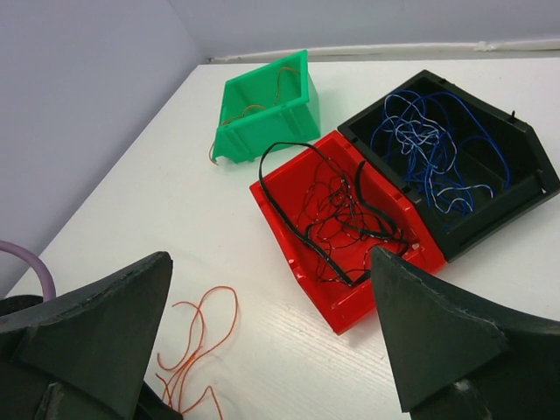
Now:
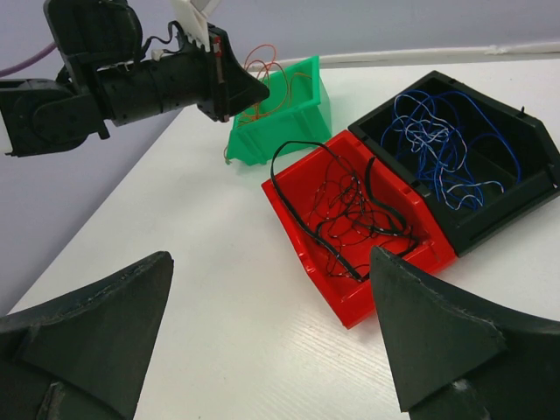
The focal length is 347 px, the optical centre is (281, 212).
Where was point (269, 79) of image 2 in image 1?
[256, 73]
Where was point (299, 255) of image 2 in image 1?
[289, 260]
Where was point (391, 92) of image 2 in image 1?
[382, 88]
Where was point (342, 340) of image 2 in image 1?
[333, 345]
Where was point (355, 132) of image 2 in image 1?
[345, 133]
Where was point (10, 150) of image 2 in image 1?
moved
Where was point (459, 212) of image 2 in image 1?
[449, 215]
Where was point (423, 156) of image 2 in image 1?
[413, 156]
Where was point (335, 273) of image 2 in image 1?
[325, 278]
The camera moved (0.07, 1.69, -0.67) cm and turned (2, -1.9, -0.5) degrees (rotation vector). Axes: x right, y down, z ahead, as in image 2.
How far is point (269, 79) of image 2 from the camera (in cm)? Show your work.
In image 1: (256, 73)
Lens distortion: small
Corrected for the turn = (256, 73) rotated by (-2, 1.9, 0.5) degrees = (269, 87)
Disparity in y = 87 − 79 = 8 px, too small to triangulate
Depth ≈ 55.6 cm
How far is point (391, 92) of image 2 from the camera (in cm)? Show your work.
In image 1: (382, 88)
Lens distortion: small
Corrected for the turn = (382, 88) rotated by (-2, 1.9, 0.5) degrees = (394, 101)
Disparity in y = 101 − 92 = 9 px, too small to triangulate
Depth ≈ 52.2 cm
